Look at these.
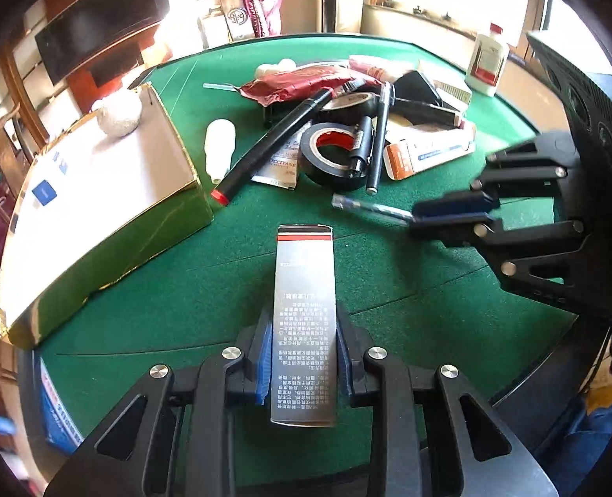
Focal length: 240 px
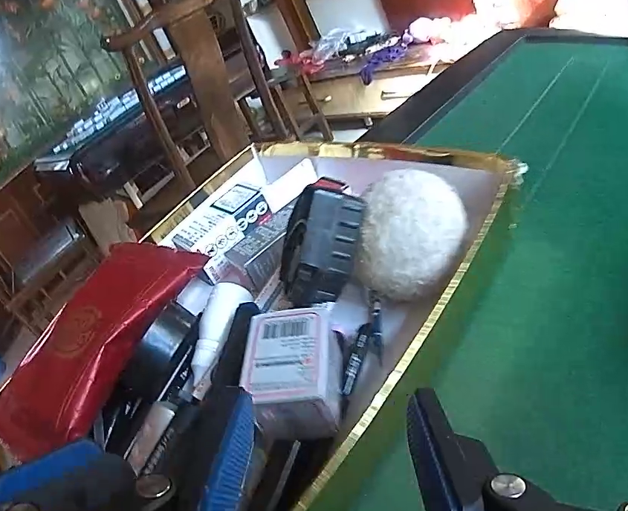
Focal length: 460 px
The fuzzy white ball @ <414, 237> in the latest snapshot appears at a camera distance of 216 millimetres.
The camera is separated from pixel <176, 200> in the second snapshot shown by 1286 millimetres.
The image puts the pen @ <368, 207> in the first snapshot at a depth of 161 millimetres.
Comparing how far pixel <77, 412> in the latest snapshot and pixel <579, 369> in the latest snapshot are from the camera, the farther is pixel <77, 412> in the latest snapshot.
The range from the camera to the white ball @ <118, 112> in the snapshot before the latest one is 188 millimetres.
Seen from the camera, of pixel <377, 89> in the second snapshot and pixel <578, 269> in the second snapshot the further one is pixel <377, 89> in the second snapshot.
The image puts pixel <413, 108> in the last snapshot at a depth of 470 millimetres.
